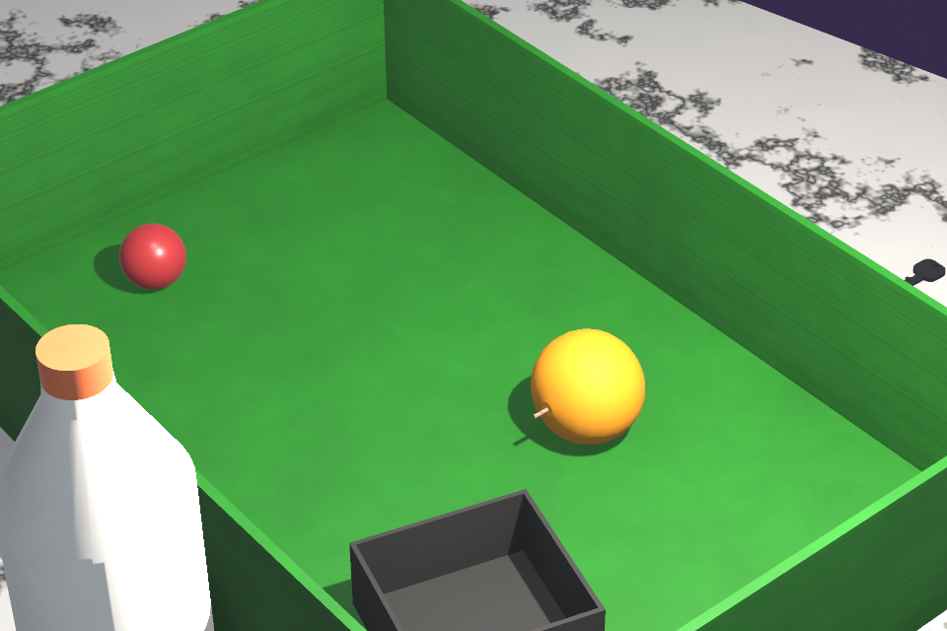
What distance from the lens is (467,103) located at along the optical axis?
152.8cm

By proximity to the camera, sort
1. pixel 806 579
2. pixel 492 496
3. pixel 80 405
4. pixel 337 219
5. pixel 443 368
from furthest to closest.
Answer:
pixel 337 219 → pixel 443 368 → pixel 492 496 → pixel 806 579 → pixel 80 405

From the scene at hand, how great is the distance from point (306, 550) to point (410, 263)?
0.269 m

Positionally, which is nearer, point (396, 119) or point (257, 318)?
point (257, 318)

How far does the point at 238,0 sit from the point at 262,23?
0.237 metres

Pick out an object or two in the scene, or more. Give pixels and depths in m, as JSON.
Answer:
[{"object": "key", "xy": [926, 272], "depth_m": 1.448}]

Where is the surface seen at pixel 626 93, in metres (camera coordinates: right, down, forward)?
(0.112, -0.162, 1.620)

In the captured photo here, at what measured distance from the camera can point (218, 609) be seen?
117.6 cm

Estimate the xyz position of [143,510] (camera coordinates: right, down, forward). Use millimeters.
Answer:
(-138, 82, 933)

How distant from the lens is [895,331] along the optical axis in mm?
1268

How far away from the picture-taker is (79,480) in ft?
3.024

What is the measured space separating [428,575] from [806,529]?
0.218 m

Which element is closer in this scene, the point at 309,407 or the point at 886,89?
the point at 309,407

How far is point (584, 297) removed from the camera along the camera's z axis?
4.694ft

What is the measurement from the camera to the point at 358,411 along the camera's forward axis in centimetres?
134.6

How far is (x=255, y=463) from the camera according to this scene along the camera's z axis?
4.299ft

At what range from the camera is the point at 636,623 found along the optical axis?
1209 mm

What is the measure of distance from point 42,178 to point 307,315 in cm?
19.5
